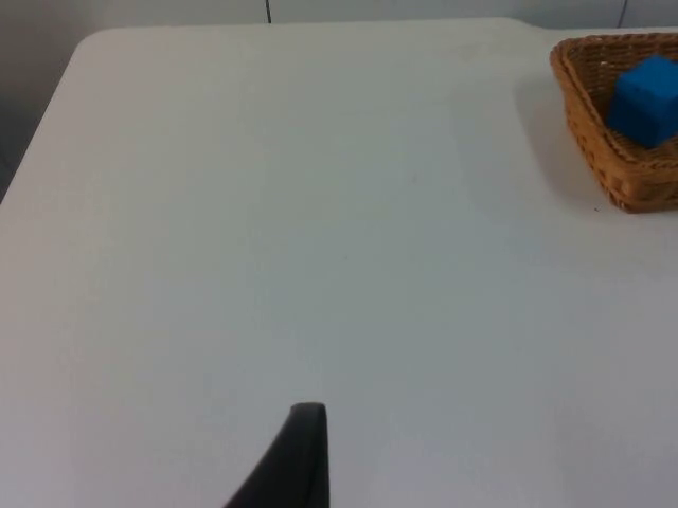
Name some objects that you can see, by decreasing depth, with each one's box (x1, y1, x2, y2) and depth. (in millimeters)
- blue cube: [606, 56, 678, 148], 540 mm
- brown wicker basket: [550, 33, 678, 212], 483 mm

